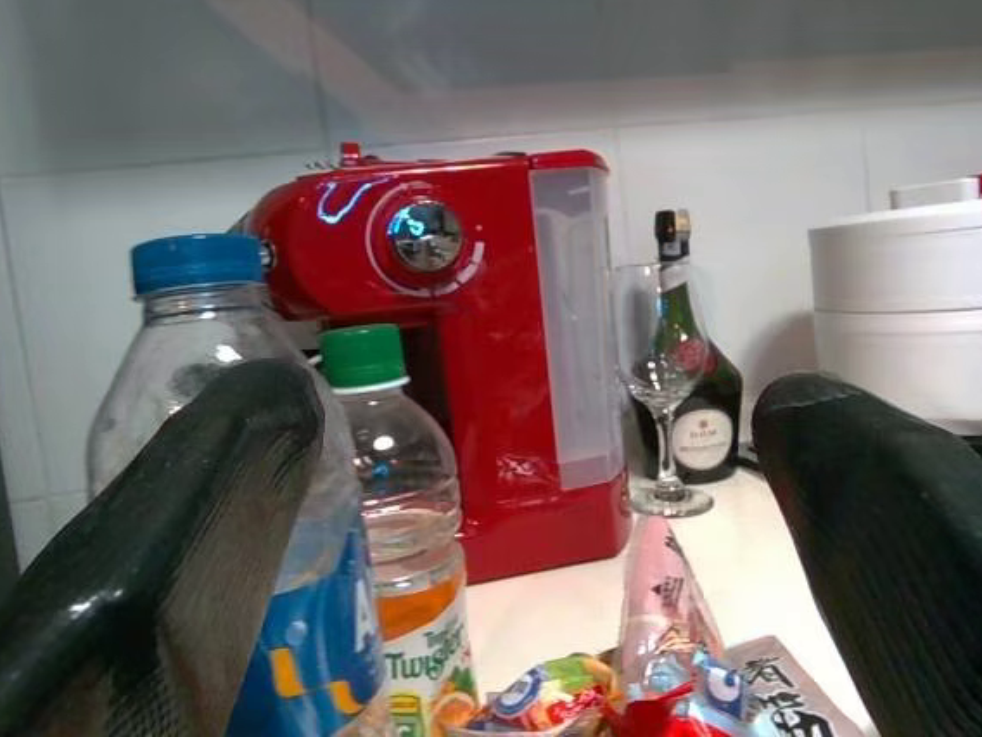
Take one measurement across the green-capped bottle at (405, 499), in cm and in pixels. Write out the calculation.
True span ≈ 13.4 cm
Opposite edges: (370, 325), (447, 701)
Span in the image = √((447 - 370)² + (701 - 325)²) = 384 px
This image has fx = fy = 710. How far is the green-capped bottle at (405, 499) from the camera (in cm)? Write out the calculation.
Depth = focal length · true span / span in the image = 710 · 13.4 / 384 = 24.8 cm
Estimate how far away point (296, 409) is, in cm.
8.8
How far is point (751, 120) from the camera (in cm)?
76.2
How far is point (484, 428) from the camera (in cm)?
46.8
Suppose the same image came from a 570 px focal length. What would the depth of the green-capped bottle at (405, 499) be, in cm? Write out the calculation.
Depth = focal length · true span / span in the image = 570 · 13.4 / 384 = 19.9 cm
